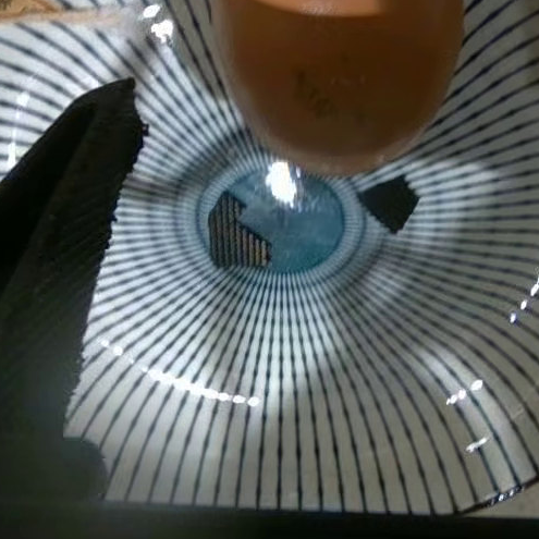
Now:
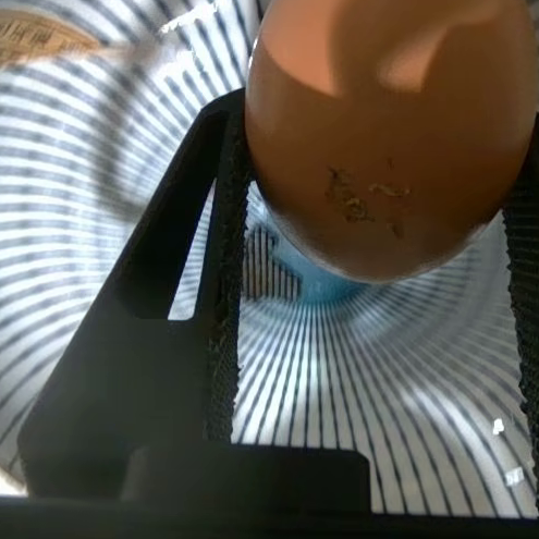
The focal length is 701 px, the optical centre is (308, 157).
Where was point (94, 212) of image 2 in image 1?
hidden
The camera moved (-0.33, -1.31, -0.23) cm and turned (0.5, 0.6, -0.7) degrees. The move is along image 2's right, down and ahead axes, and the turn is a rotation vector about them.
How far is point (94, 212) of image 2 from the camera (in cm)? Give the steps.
In image 1: hidden, so can't triangulate
Depth by eye ≈ 16.9 cm
